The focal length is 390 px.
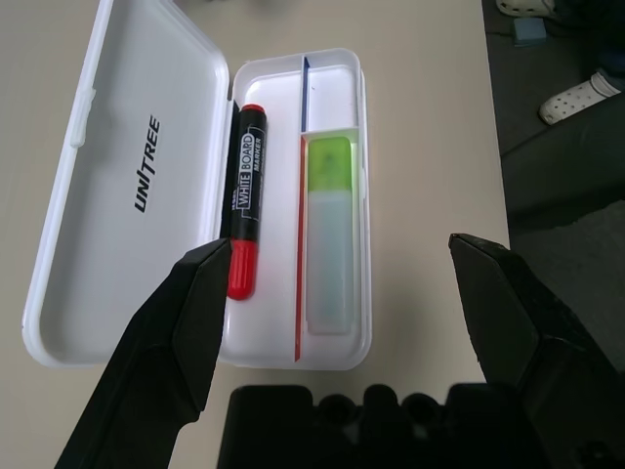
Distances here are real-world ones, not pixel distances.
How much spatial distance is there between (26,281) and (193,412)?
227mm

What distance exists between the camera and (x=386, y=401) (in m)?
0.07

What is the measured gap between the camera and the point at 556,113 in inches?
36.87

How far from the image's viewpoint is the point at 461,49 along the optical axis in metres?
0.24

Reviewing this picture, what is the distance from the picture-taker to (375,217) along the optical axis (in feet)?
0.73

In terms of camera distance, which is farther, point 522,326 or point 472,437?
point 522,326

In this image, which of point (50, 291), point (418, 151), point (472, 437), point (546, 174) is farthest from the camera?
point (546, 174)

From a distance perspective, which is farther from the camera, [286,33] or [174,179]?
[286,33]

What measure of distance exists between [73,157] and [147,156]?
4.4 cm

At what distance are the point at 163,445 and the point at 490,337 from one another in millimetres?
80

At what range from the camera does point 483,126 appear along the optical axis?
22.4 centimetres

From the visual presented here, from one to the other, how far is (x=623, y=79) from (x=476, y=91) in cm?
93.2

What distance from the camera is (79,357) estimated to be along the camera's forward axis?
0.506 ft

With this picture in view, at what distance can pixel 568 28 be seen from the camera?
40.83 inches

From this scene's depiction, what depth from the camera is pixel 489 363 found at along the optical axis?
96mm

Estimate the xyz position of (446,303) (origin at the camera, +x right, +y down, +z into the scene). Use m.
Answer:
(0.070, 0.036, 0.198)

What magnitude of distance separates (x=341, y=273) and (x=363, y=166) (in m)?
0.06

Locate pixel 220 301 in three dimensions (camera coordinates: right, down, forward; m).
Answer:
(-0.026, 0.019, 0.109)

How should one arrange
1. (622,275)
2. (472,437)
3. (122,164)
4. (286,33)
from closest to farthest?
(472,437) < (122,164) < (286,33) < (622,275)

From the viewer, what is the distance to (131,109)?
0.19 meters

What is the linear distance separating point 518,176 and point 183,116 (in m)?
0.33

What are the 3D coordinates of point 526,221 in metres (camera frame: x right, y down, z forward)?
(0.228, -0.013, 0.406)

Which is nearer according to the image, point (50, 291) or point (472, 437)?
point (472, 437)
